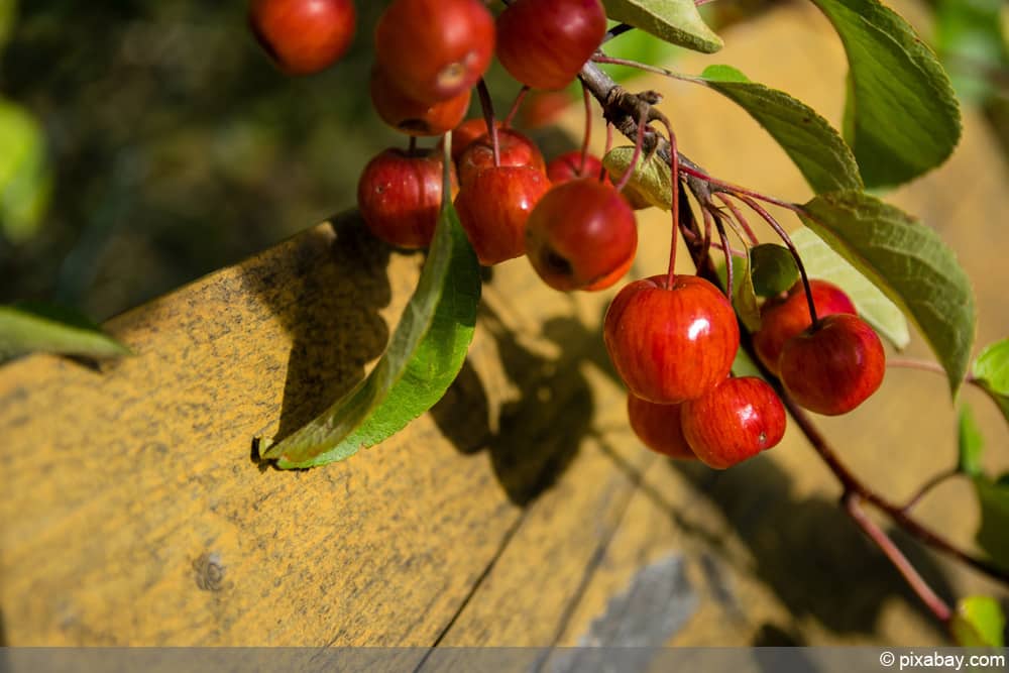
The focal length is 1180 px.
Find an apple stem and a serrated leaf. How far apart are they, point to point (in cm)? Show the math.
Apple stem: at (674, 197), depth ≈ 20.1 cm
Serrated leaf: at (404, 360), depth ≈ 18.1 cm
Difference in the image plane ≈ 5.2 cm
Depth difference = 20.1 - 18.1 = 2.0 cm
Distance = √(difference in the image plane² + depth difference²) = √(5.2² + 2.0²) = 5.6 cm
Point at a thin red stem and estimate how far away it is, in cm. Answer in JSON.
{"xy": [791, 249], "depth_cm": 21.1}
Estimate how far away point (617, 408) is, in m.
0.267
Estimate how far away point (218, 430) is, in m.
0.195
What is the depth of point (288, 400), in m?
0.206
